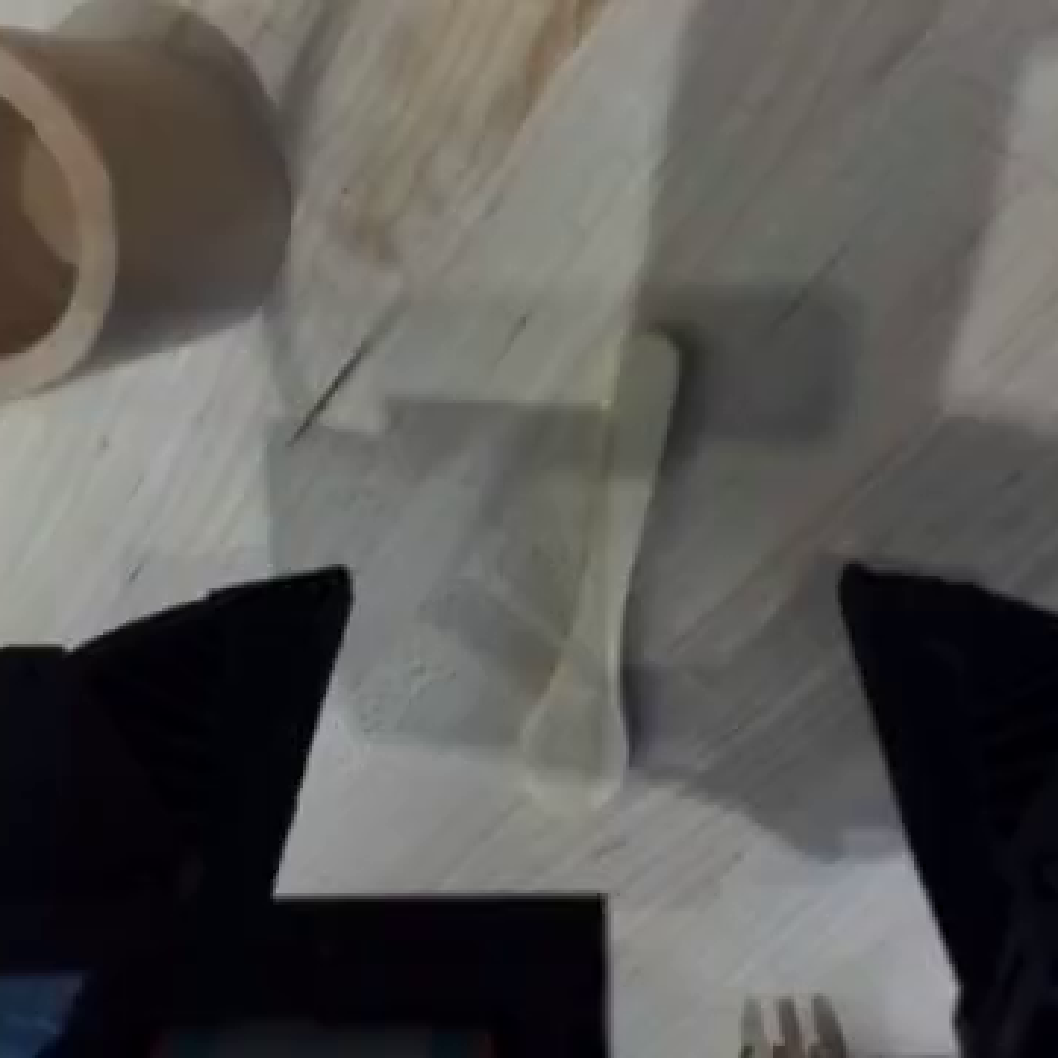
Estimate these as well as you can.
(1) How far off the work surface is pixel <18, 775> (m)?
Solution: 0.106
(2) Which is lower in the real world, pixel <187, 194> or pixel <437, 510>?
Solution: pixel <437, 510>
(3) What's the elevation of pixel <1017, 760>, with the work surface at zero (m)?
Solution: 0.112
